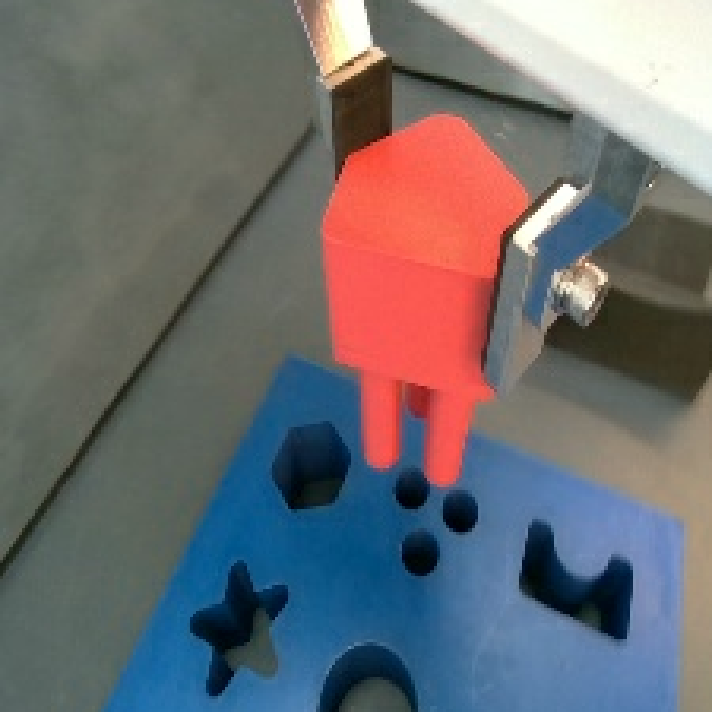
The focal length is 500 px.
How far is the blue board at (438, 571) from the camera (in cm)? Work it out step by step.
Physical size: about 24.2 cm
Edge pixels: (178, 571), (681, 571)
Apparent size = 681 - 178 = 503 px
Depth = focal length * physical size / apparent size = 500 * 24.2 / 503 = 24.1 cm
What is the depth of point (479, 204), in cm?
13.5
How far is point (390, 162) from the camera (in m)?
0.14
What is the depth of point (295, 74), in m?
0.48
